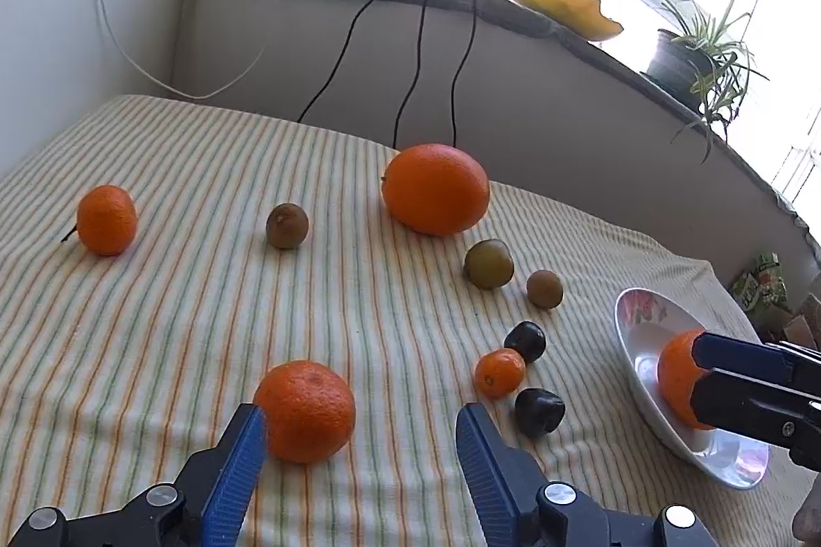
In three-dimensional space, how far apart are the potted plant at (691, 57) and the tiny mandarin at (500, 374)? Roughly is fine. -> 613 mm
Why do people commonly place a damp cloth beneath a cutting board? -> A damp cloth helps to prevent the cutting board from sliding during use.
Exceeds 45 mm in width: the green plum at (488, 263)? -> No
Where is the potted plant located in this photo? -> The potted plant is on the ledge beside the bright window.
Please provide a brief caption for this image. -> Assorted fruit on a striped cloth before a gripper
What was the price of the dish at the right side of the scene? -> The price of the dish cannot be determined from the photo.
